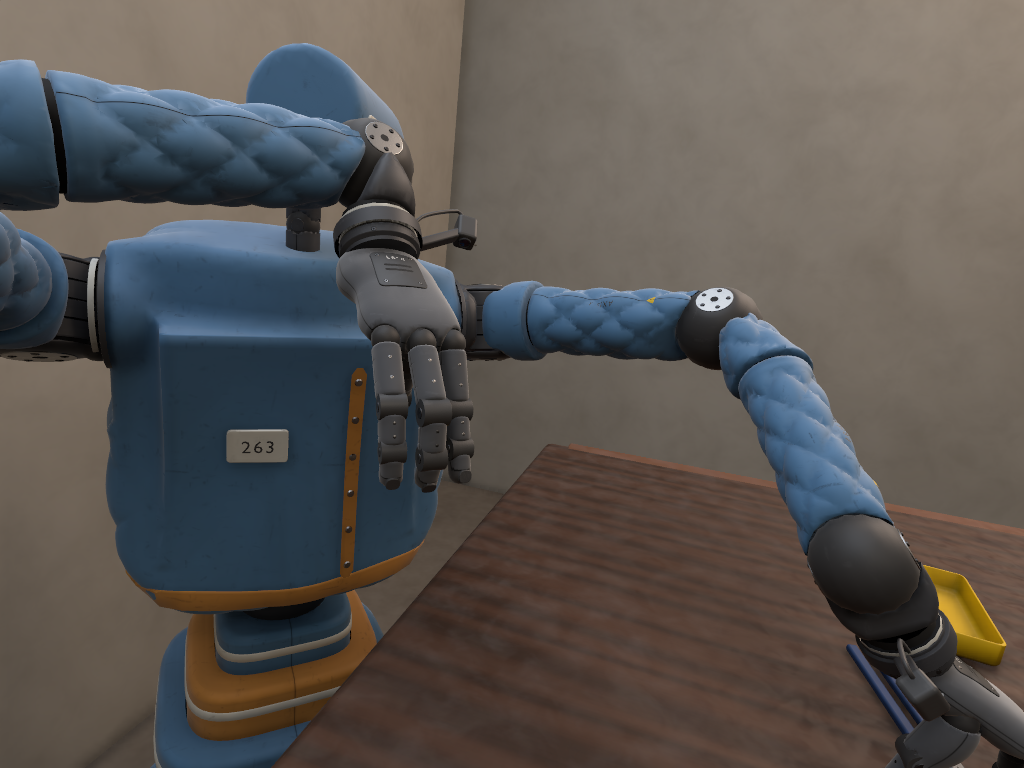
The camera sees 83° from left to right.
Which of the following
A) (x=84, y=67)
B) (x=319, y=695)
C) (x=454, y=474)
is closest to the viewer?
(x=454, y=474)

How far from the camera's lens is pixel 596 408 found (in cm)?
262.1

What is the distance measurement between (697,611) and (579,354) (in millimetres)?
349

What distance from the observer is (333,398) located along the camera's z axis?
0.683 metres

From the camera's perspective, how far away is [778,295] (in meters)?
2.317

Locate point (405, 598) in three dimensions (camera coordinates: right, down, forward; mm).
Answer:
(-352, 710, 1920)

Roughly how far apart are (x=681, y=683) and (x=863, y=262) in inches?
84.35

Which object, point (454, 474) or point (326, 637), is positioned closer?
point (454, 474)

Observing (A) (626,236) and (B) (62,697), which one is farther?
(A) (626,236)

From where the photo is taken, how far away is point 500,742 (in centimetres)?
49.2

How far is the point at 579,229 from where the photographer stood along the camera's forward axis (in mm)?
2500

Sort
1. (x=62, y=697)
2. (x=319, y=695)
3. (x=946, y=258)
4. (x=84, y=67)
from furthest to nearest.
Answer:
1. (x=946, y=258)
2. (x=62, y=697)
3. (x=84, y=67)
4. (x=319, y=695)

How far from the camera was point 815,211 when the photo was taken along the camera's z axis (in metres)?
2.226

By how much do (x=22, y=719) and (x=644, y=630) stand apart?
1.192m

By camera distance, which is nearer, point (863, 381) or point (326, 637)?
point (326, 637)

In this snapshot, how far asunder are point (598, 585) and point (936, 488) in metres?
2.185

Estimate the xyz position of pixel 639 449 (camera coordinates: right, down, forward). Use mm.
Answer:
(570, 293, 2596)

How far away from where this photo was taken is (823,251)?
224.3 cm

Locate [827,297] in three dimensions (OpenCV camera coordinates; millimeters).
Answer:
(1232, -338, 2267)

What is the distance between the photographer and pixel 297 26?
4.838 ft

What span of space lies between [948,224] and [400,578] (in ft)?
7.695

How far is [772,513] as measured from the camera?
1.034m

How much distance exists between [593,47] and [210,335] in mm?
2285
